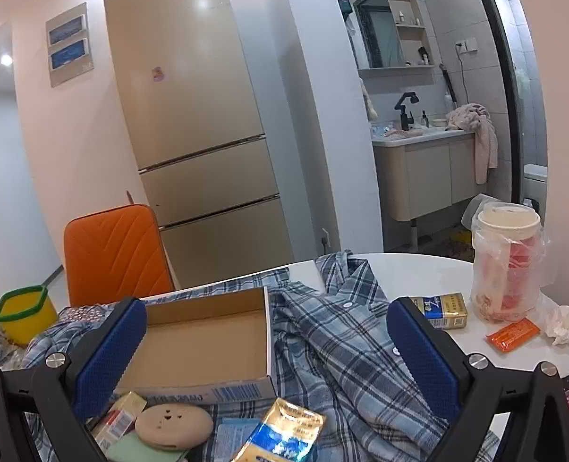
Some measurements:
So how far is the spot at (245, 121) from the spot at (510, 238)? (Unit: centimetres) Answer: 98.3
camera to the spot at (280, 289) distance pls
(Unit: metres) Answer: 0.451
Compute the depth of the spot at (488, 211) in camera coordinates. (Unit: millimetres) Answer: 285
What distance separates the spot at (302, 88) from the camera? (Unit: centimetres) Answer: 123.2
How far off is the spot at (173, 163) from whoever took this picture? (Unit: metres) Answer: 1.032
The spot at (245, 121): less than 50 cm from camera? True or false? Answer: false
